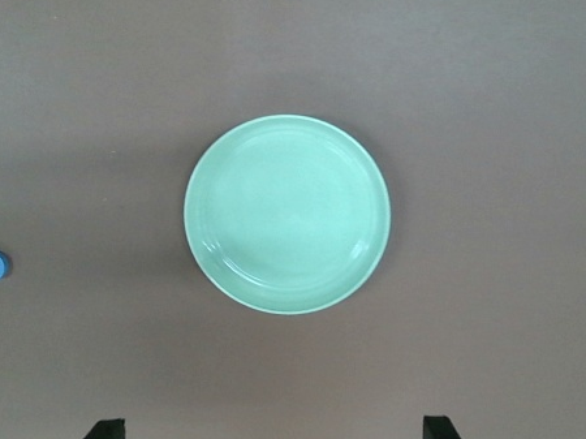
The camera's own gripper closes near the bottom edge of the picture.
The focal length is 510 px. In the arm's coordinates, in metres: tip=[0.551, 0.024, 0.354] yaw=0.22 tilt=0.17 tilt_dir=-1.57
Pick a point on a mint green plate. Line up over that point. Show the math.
Mint green plate: at (285, 209)
Spot straight below the gripper: (305, 205)
Error right in the image ≈ -0.019 m
Error up in the image ≈ -0.004 m
Image right, in the arm's axes = (cos(yaw), sin(yaw)) = (cos(0.22), sin(0.22)) = (0.976, 0.218)
Image up, in the arm's axes = (-sin(yaw), cos(yaw)) = (-0.218, 0.976)
Move = error right × image right + error up × image up = -0.019 × (0.976, 0.218) + (-0.004) × (-0.218, 0.976) = (-0.018, -0.008) m
New position = tip + move = (0.551, 0.024) + (-0.018, -0.008) = (0.533, 0.016) m
Length of the move = √((-0.018)² + (-0.008)²) = 0.01970 m
Lined up already (within 0.02 m)? 0.01970 < 0.02, so yes
